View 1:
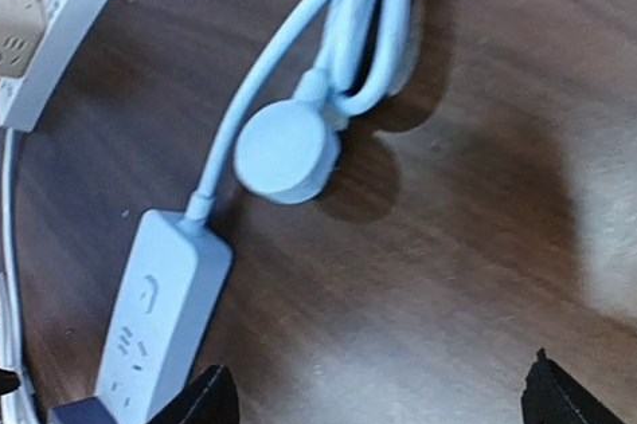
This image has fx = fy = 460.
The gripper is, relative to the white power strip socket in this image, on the right.
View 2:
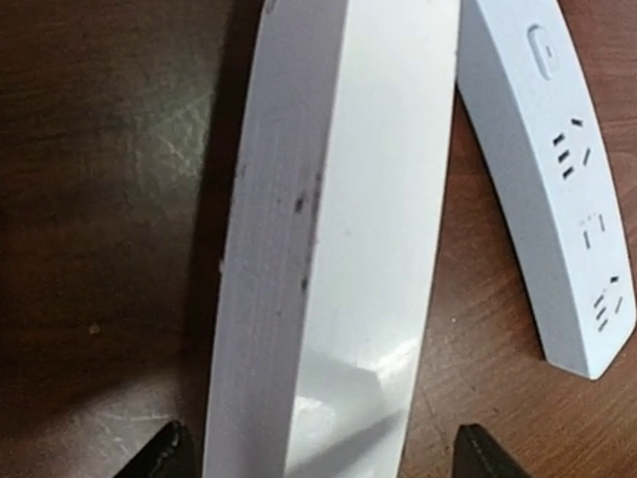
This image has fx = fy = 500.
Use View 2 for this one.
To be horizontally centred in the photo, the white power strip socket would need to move left.
